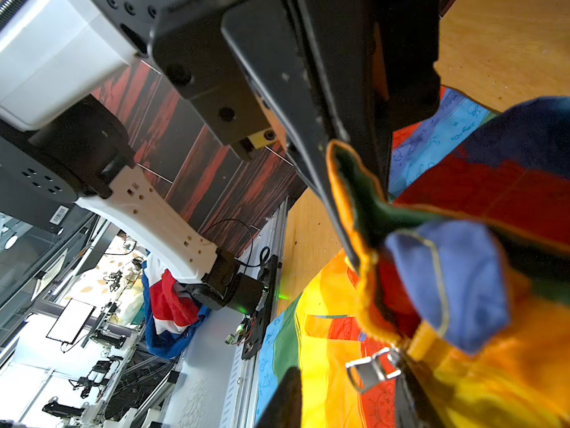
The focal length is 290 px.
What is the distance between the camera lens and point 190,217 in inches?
36.13

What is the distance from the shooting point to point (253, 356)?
0.50 m

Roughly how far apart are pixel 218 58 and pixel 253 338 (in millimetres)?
493

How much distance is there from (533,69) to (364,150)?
0.31 metres

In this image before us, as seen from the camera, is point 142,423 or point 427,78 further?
point 142,423

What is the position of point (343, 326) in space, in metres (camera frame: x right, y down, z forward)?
(0.068, 0.119, 0.320)

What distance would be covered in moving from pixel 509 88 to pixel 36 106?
1.438 feet

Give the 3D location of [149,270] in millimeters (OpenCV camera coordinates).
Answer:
(-405, 163, 991)

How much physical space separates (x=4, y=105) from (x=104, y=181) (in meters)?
0.10

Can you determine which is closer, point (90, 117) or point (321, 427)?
point (321, 427)

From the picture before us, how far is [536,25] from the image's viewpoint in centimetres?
27.1

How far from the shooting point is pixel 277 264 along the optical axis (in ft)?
2.08

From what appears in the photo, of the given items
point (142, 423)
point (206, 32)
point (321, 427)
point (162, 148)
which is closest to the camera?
point (206, 32)

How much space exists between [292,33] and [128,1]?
0.15 meters

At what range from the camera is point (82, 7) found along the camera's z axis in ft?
0.68

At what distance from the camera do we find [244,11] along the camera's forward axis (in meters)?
0.09

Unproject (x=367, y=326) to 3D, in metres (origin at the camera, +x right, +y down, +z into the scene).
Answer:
(0.020, 0.024, 0.065)

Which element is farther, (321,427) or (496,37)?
(496,37)

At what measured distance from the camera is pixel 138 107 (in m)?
0.75

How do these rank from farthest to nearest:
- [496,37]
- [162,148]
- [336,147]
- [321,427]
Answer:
[162,148] > [496,37] > [321,427] > [336,147]

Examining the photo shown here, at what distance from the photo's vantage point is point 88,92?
0.27 metres

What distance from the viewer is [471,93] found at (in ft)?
1.04

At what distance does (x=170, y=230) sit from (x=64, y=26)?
0.885 ft
